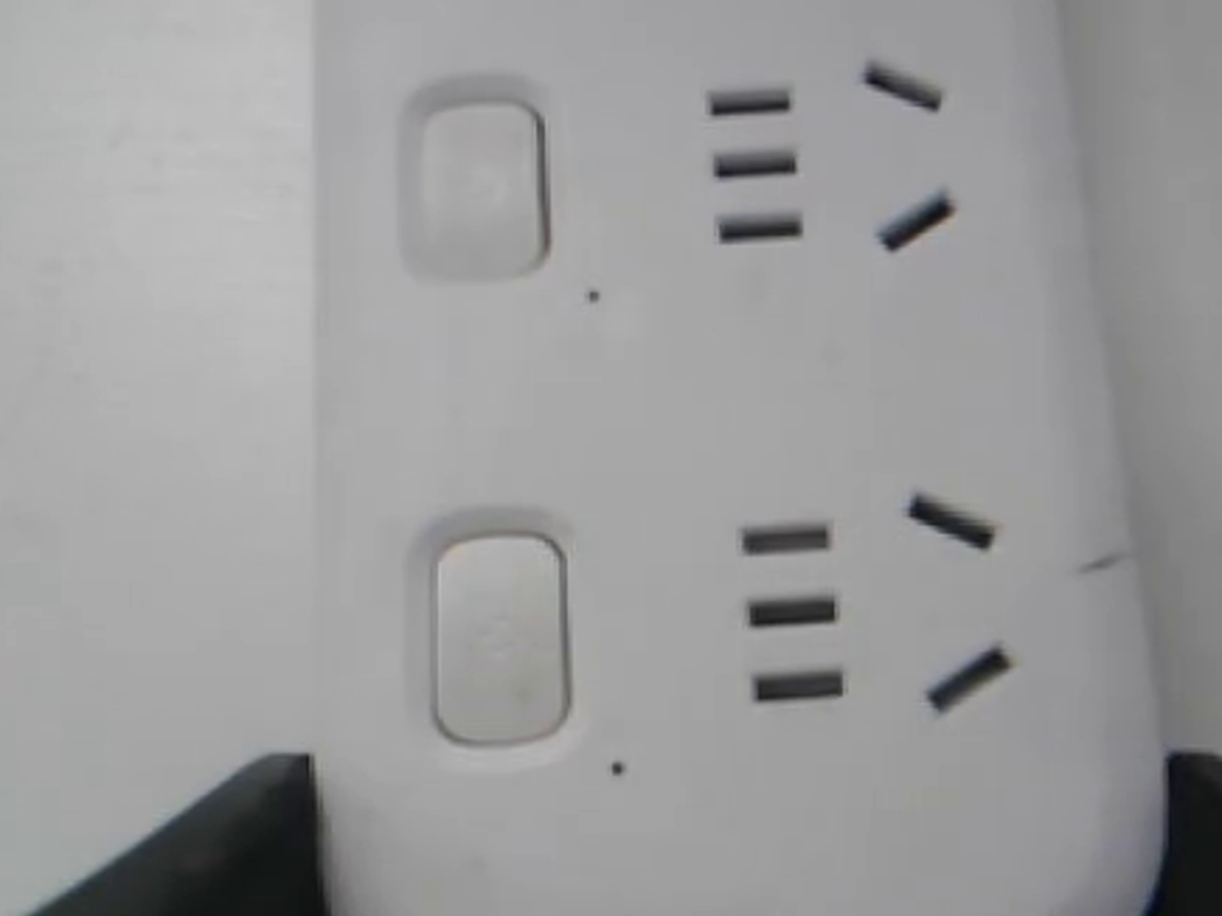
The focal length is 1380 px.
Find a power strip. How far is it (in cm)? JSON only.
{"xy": [740, 706], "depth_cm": 11.1}
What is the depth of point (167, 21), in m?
0.162
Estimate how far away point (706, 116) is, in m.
0.126
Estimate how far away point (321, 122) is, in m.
0.129
